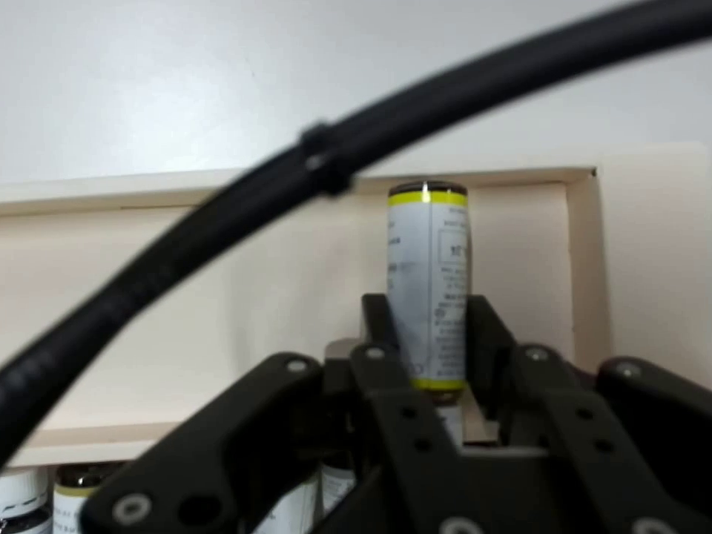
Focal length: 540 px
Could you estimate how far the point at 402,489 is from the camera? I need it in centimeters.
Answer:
7.6 cm
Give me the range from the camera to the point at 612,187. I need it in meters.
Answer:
0.180 m
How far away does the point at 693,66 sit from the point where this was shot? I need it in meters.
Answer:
0.206 m
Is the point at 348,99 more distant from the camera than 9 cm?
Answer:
yep
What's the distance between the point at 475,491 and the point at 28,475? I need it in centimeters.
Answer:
16.7 cm
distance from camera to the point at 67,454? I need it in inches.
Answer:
6.9 in
